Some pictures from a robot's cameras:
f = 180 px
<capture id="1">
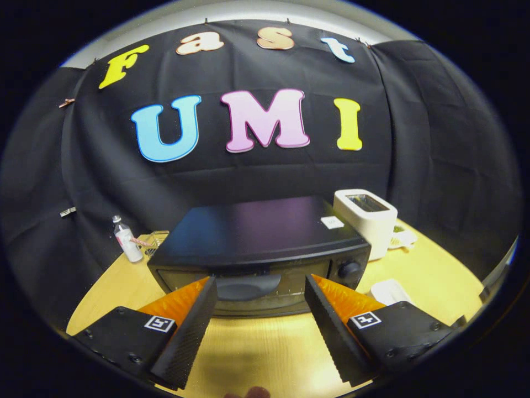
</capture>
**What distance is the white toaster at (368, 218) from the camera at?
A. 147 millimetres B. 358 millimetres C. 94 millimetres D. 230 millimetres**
B

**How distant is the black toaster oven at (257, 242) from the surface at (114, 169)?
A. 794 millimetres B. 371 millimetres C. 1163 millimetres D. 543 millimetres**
A

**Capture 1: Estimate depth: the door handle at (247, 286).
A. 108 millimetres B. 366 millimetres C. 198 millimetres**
C

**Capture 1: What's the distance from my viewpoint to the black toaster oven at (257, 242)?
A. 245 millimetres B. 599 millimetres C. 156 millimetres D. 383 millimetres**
A

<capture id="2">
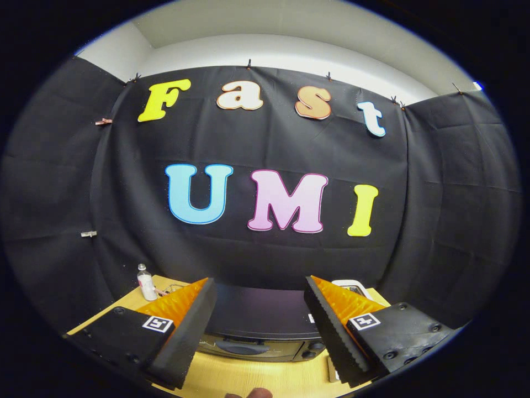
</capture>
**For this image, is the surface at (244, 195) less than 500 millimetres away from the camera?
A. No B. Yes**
A

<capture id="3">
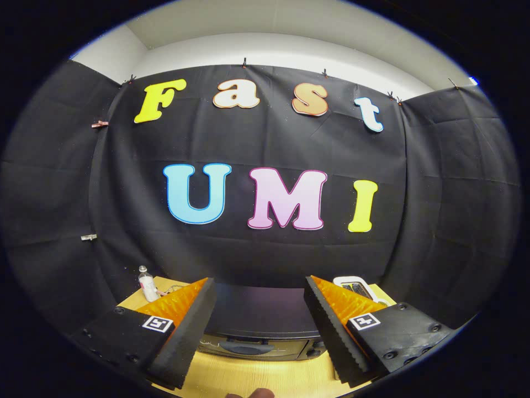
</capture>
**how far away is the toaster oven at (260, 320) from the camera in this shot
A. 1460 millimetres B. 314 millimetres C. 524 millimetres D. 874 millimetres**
B

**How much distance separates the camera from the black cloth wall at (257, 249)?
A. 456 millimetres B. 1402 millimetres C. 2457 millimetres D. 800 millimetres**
D

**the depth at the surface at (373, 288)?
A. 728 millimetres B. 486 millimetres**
A

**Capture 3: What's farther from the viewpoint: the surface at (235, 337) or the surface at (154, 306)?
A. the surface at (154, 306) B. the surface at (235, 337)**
B

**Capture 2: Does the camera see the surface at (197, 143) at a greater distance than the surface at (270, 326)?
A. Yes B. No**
A

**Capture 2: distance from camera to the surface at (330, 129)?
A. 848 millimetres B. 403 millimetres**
A

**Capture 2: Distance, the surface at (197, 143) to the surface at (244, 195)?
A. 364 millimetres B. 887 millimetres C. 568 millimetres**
A

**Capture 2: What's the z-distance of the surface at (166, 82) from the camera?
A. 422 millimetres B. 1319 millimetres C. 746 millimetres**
C

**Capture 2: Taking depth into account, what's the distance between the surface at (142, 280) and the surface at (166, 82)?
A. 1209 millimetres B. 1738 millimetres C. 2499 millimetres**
A

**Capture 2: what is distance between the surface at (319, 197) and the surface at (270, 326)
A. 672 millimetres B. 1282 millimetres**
A

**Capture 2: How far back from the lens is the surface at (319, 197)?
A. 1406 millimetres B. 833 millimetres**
B

